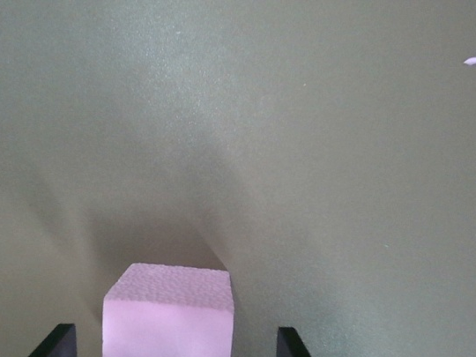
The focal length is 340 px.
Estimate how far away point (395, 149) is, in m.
0.199
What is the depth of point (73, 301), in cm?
21.8
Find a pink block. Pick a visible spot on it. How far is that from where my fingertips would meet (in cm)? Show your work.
Where the fingertips would meet: at (176, 344), depth ≈ 16.4 cm
Pink block: at (167, 328), depth ≈ 15.5 cm
Ahead = object depth - fingertip depth = 15.5 - 16.4 = -0.9 cm
Right of the fingertips ≈ -0.4 cm
Down from the fingertips ≈ -1.1 cm
Straight-line distance = sqrt(ahead^2 + right^2 + down^2) = sqrt((-0.9)^2 + (-0.4)^2 + (-1.1)^2) = 1.5 cm
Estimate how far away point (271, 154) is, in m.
0.202
